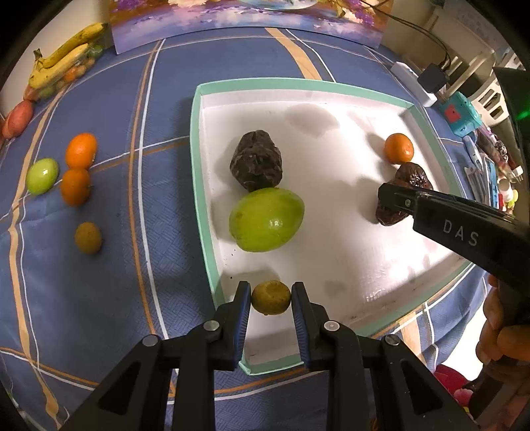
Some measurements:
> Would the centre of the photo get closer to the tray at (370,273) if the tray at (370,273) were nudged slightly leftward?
Yes.
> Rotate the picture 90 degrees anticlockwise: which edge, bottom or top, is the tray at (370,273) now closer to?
Top.
